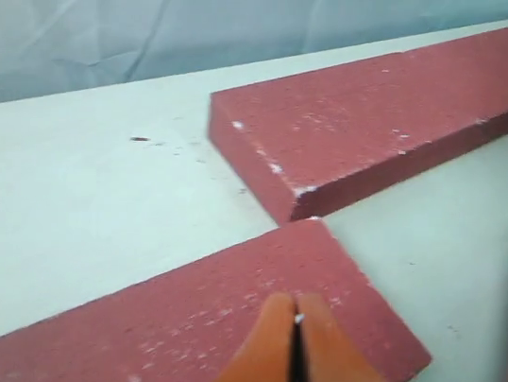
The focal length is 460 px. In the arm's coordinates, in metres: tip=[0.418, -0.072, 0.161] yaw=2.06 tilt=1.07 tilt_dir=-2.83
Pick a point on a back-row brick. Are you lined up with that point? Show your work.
Back-row brick: pixel (387, 113)
Going straight down, the gripper lands: below the image
Offset right in the image ≈ 0.131 m
Offset up in the image ≈ 0.277 m
Image right, in the arm's axes = (cos(yaw), sin(yaw)) = (cos(2.06), sin(2.06)) = (-0.470, 0.883)
Image up, in the arm's axes = (-sin(yaw), cos(yaw)) = (-0.883, -0.470)
Move = offset right × image right + offset up × image up = 0.131 × (-0.470, 0.883) + 0.277 × (-0.883, -0.470) = (-0.306, -0.015) m
Target = tip + move = (0.418, -0.072) + (-0.306, -0.015) = (0.112, -0.087) m
Length of the move = √((-0.306)² + (-0.015)²) = 0.306 m
Lined up (within 0.02 m)? 0.306 ≥ 0.02, so no
